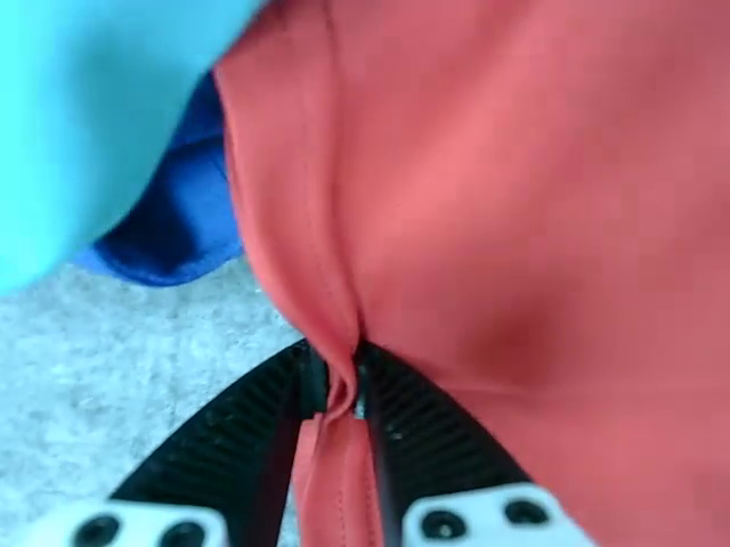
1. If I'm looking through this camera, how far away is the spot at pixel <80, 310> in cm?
11.3
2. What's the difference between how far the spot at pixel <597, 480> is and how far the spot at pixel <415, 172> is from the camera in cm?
2.7
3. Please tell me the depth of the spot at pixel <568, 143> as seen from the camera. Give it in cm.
10.2
